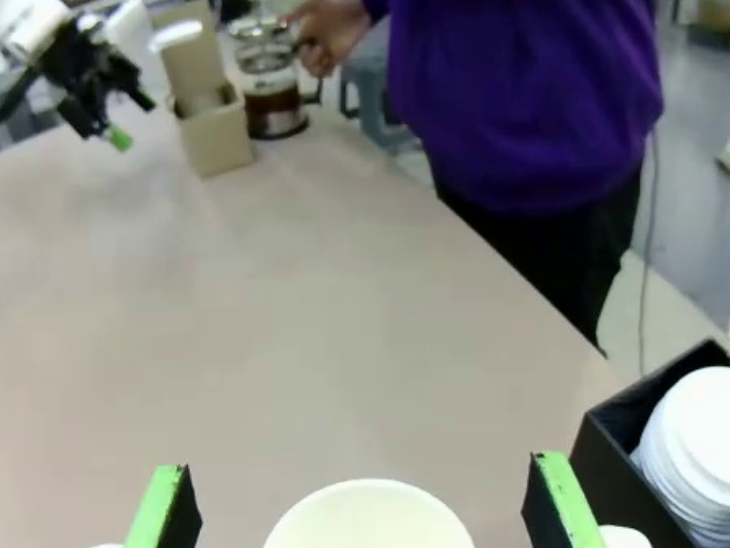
How far from the spot at pixel x=378, y=87 is the spot at pixel x=722, y=467 (inches)? Round it.
Roughly 91 in.

What is the true 3D distance from the spot at pixel x=688, y=131 to the spot at pixel x=408, y=378 (inches)? Round it.
Roughly 115 in.

Need to know the nearer one: the spot at pixel x=408, y=378 or the spot at pixel x=688, y=131.
The spot at pixel x=408, y=378.

the spot at pixel x=185, y=180 vs the spot at pixel x=722, y=467, which is further away
The spot at pixel x=185, y=180.

What's the spatial distance between the spot at pixel x=5, y=471 and the spot at pixel x=185, y=180 (inches)? Round it.
Roughly 18 in.

what depth is the spot at pixel x=526, y=453 at
I need it in inches. Round it.
Roughly 17 in.

Need depth of the spot at pixel x=378, y=87 from the camera. I need it in inches. Round it.
Roughly 94 in.

What's the range from the camera to the spot at pixel x=5, y=471 (inches)? Round it.
Roughly 17 in.

